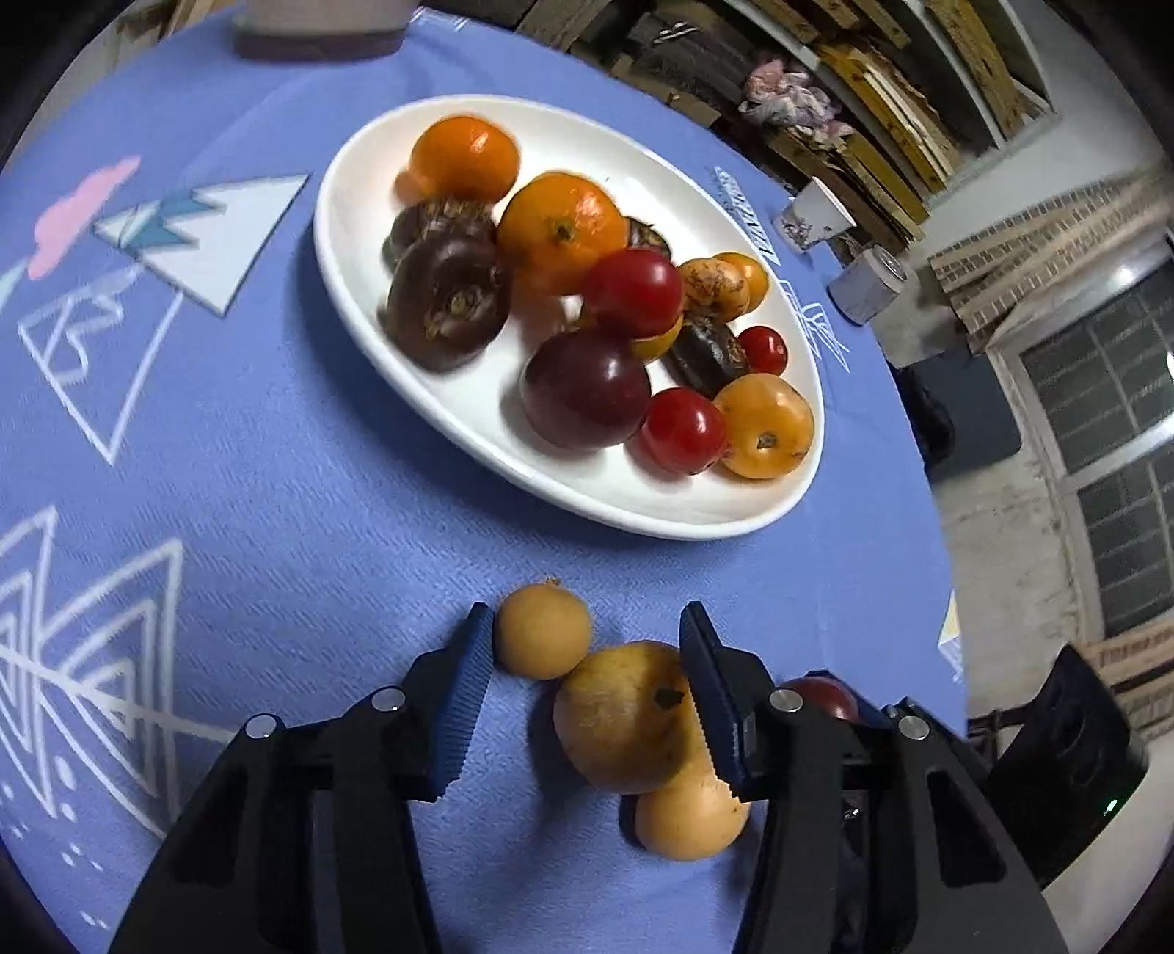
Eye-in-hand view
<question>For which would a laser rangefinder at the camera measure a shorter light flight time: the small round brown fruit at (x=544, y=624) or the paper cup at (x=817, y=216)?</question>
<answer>the small round brown fruit</answer>
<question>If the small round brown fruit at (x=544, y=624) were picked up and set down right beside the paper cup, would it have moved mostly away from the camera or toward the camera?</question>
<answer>away from the camera</answer>
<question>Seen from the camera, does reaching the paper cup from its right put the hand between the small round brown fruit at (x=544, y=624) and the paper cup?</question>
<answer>no</answer>
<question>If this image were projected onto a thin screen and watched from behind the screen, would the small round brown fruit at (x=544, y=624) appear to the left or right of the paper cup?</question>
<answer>right</answer>
